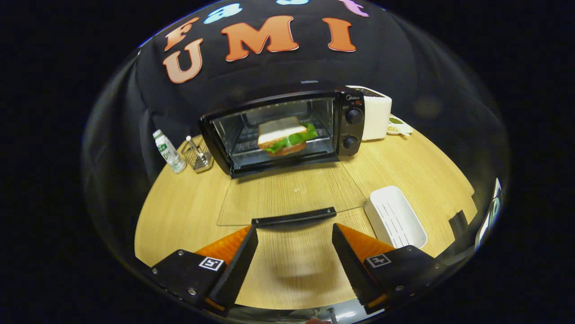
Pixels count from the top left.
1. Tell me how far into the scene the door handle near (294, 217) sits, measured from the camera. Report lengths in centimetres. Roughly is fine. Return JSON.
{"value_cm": 21}
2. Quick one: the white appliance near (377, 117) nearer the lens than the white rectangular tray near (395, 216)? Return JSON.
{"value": false}
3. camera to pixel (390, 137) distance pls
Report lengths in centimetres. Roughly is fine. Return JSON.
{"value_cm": 41}
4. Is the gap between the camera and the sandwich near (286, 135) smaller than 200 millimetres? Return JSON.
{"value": false}
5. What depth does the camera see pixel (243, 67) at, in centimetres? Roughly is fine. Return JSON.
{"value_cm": 50}
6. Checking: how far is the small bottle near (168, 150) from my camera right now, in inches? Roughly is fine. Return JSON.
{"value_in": 14}
